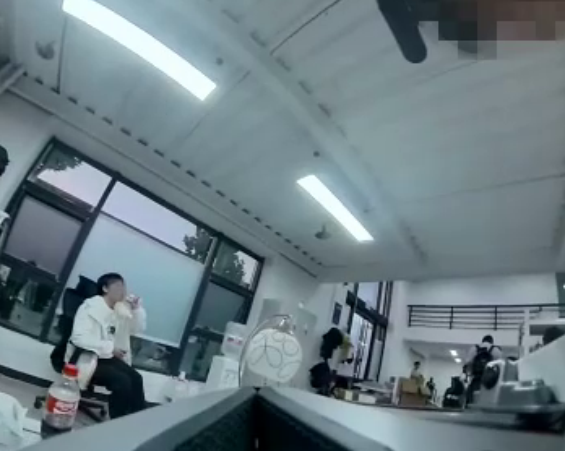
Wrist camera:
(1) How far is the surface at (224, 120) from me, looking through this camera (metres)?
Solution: 2.243 metres
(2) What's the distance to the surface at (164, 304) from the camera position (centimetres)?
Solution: 281.6 centimetres
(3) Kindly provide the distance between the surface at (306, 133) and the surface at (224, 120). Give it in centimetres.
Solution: 75.6 centimetres
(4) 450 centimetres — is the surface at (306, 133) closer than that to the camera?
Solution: Yep
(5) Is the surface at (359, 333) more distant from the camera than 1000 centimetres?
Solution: Nope
